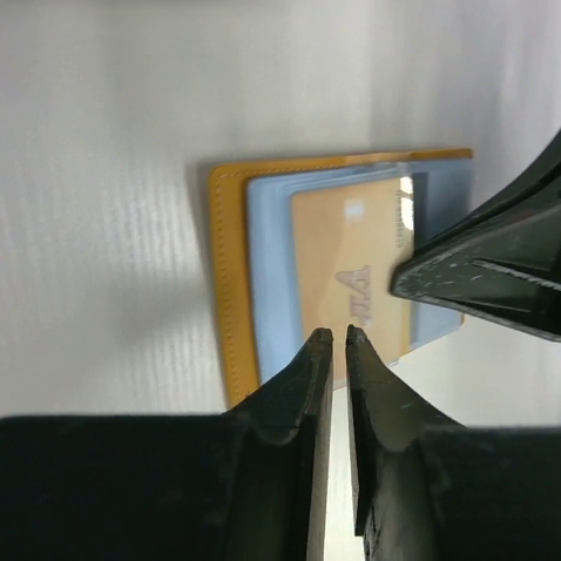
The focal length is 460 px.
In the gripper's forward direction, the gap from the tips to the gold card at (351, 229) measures 5.8 cm.
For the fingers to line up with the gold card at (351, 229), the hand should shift 0.5 cm to the right.
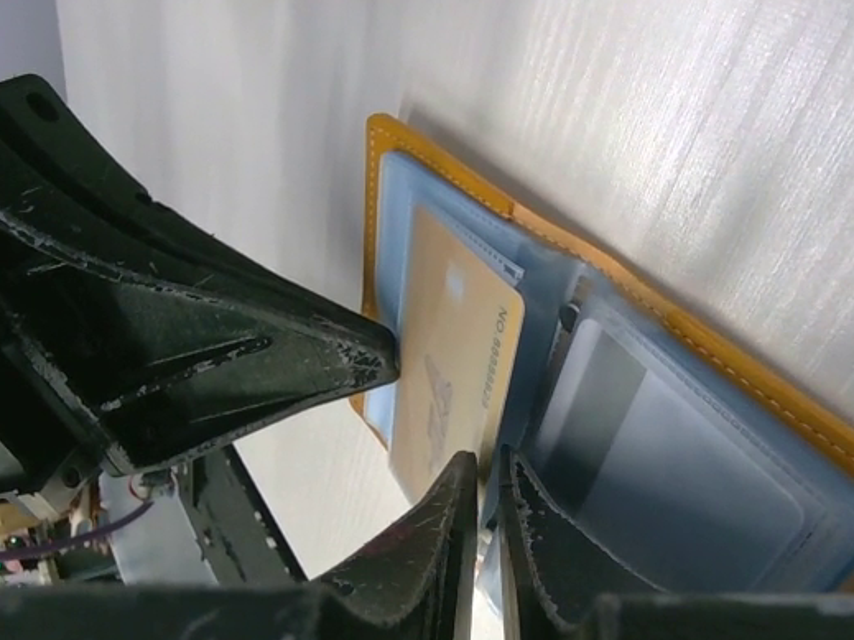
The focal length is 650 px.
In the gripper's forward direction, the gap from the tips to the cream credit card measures 2.4 cm.
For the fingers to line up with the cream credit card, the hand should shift 0.6 cm to the left.
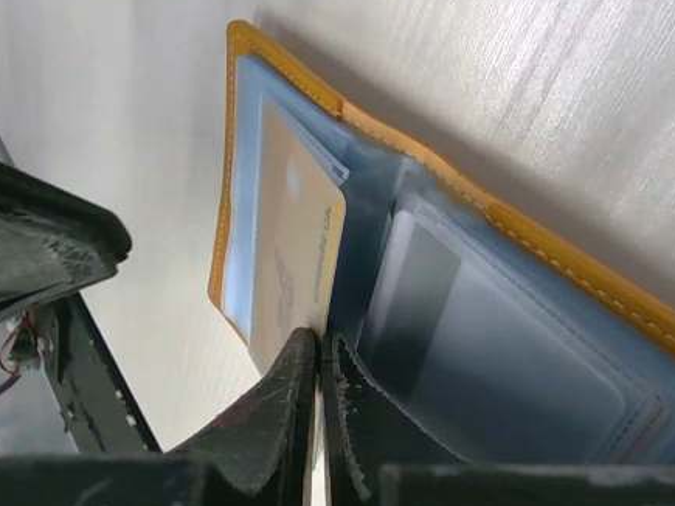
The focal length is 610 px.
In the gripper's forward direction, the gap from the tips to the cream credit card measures 2.1 cm.
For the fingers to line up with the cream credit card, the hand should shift 0.5 cm to the left.
